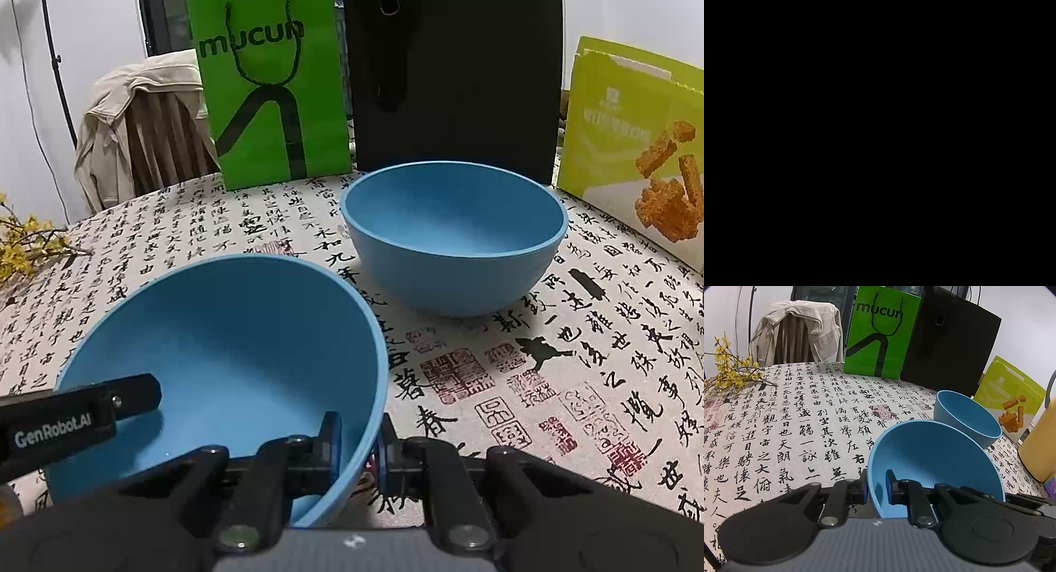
point column 433, row 478 to the round table at column 540, row 370 straight line (m):
0.180
depth to the round table at column 540, row 370 (m):
0.222
the snack box at column 654, row 160 to point column 54, row 143 dist (m):
1.966
